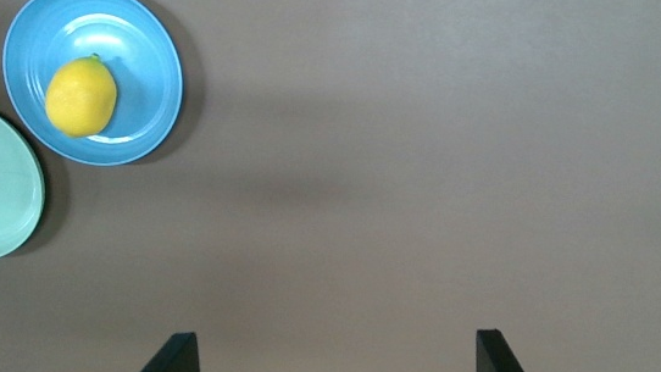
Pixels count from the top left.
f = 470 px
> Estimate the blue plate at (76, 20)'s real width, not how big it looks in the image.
Roughly 203 millimeters
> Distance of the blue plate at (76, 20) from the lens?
Roughly 523 millimeters
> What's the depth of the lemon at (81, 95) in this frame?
Roughly 492 millimeters
